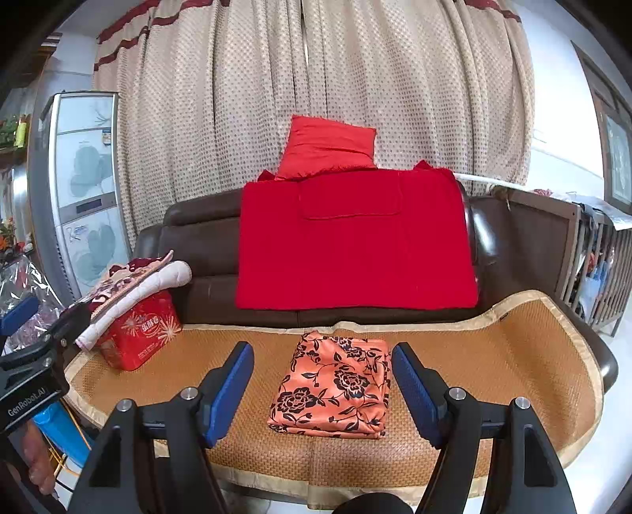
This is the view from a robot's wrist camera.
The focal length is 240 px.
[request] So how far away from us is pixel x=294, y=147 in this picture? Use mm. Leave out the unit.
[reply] 953
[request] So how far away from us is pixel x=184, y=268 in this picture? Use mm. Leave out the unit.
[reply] 800
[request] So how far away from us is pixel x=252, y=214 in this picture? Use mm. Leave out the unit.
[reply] 891
